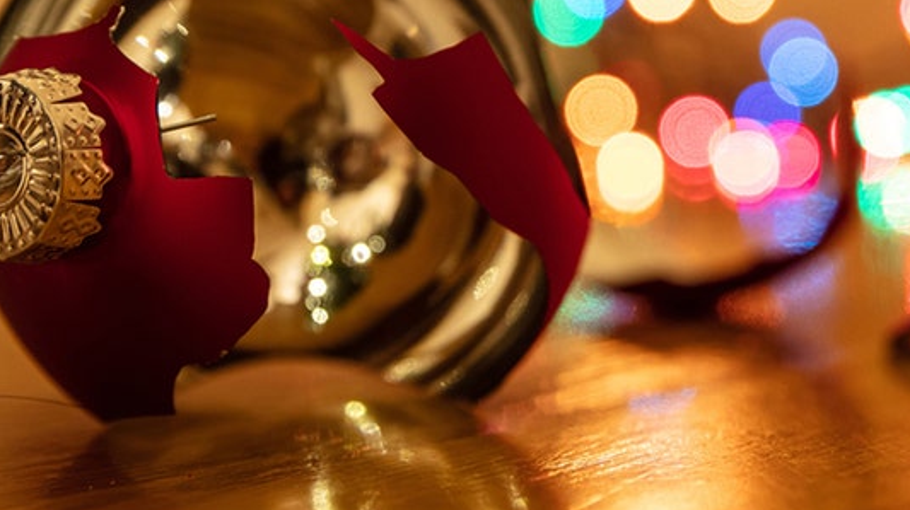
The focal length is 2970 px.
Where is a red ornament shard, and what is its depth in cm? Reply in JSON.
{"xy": [135, 253], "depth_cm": 33.2}
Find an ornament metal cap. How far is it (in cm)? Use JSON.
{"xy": [23, 166], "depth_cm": 32.5}
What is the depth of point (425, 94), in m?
0.344
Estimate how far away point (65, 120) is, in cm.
32.5
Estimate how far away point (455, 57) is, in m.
0.346
